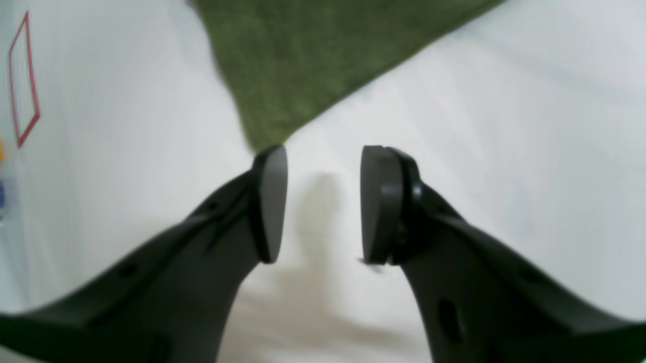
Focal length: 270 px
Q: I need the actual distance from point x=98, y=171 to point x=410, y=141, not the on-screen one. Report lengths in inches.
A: 11.2 inches.
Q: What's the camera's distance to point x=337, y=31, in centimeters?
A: 13.7 centimeters.
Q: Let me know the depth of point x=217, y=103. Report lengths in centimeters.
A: 18.1 centimeters.
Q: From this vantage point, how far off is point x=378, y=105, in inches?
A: 5.3 inches.
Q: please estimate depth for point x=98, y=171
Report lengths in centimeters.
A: 25.6 centimeters.
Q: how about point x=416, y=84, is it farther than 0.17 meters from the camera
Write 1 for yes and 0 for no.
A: 0
